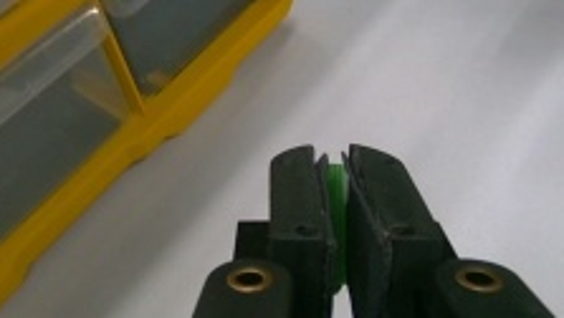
Camera distance of pixel <8, 283>? Report lengths in inches.
10.3
Work out how far pixel <168, 16> is from the camera's viewpoint. Report lengths in inches.
11.6
What's the 3D distance pixel <168, 16> to pixel <448, 160>? Report lengths in inches.
6.8
What's the 3D distance pixel <132, 59> to pixel <49, 84>? Report lengths in inches.
1.9
Is pixel <309, 299> more remote from the camera than pixel <448, 160>?
No.
Please tell me the depth of pixel <132, 59> as seen from the camera. Report lengths in inches.
11.2
